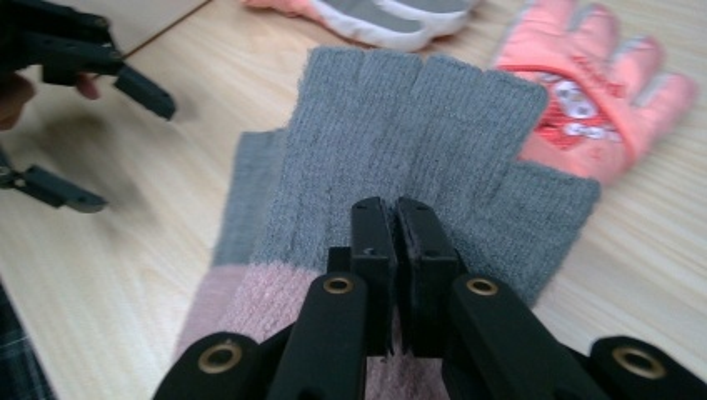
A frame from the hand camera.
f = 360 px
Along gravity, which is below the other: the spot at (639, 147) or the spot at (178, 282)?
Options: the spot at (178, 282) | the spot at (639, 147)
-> the spot at (178, 282)
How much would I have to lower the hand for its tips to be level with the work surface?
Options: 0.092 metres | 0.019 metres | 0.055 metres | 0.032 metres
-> 0.092 metres
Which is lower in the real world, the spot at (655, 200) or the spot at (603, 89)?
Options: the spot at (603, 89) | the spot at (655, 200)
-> the spot at (655, 200)
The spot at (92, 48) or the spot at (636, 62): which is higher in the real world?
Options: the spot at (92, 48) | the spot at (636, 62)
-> the spot at (92, 48)
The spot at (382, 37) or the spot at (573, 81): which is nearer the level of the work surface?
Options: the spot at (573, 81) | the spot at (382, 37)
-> the spot at (382, 37)
